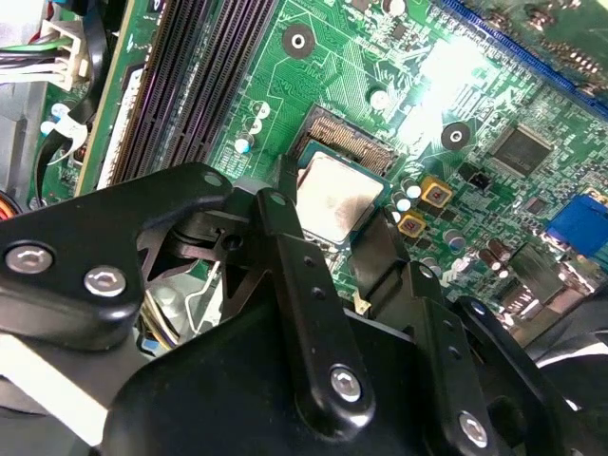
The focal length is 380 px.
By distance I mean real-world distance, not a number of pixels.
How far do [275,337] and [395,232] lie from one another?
81mm

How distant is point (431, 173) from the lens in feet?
0.549

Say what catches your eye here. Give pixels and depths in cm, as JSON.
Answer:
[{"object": "cpu", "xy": [337, 195], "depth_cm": 14.8}, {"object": "socket", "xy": [350, 142], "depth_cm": 15.7}]

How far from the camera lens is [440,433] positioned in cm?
6.6

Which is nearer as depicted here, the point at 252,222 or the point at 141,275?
the point at 141,275

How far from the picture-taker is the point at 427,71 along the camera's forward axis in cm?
14.5

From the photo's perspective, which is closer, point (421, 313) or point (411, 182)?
point (421, 313)

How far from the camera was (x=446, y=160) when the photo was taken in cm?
16.4

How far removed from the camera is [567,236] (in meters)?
0.168

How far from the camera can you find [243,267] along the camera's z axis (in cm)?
11.2

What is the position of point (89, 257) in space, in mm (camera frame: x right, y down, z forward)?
(-38, 6, 67)

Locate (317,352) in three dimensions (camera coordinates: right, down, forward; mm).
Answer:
(3, 22, 66)

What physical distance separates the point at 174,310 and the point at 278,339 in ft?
0.523

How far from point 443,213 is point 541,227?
5.0 centimetres

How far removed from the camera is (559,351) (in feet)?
0.489

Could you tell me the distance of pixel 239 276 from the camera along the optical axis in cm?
11.1

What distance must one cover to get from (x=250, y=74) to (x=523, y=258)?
153mm

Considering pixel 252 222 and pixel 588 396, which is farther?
pixel 588 396
